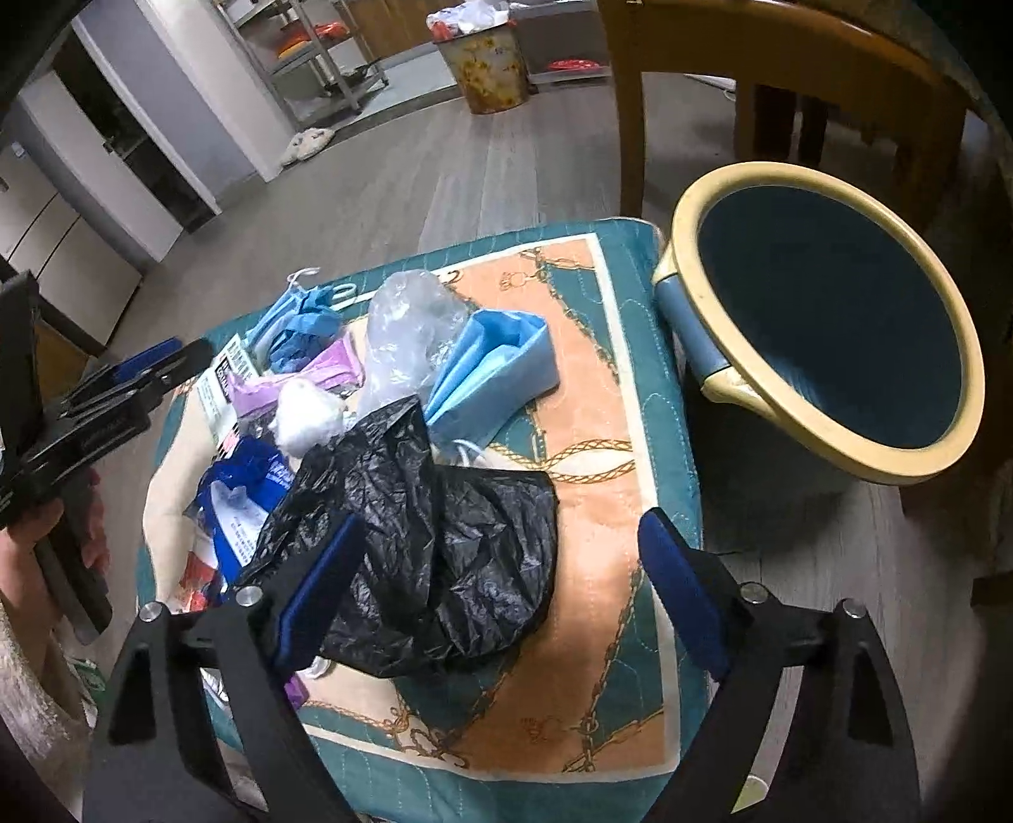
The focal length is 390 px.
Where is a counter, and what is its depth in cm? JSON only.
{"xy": [640, 355], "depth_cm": 20.6}
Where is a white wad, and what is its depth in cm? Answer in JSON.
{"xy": [304, 418], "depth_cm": 18.2}
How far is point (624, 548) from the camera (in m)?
0.168
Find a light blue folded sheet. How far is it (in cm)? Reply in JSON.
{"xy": [501, 368], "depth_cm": 18.0}
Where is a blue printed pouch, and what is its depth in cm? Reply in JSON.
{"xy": [244, 501], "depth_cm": 20.5}
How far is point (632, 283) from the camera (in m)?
0.227
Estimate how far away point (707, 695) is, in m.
0.127
